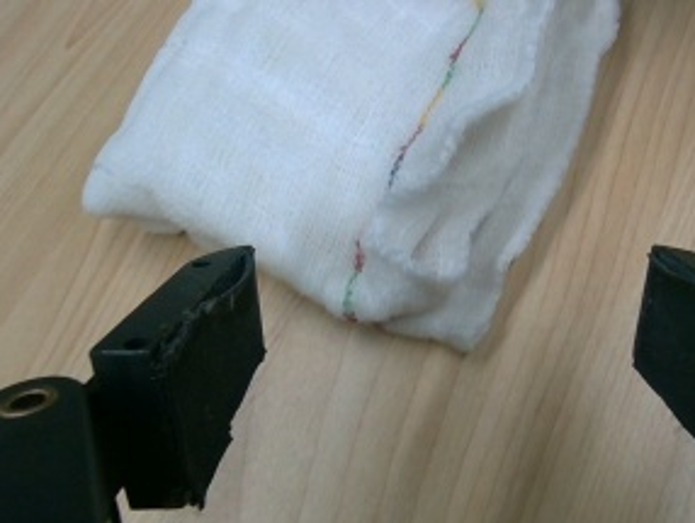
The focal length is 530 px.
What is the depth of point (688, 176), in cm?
15.3
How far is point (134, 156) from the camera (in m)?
0.15
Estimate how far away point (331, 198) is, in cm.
14.4
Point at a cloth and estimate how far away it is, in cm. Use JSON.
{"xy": [346, 135], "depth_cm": 14.8}
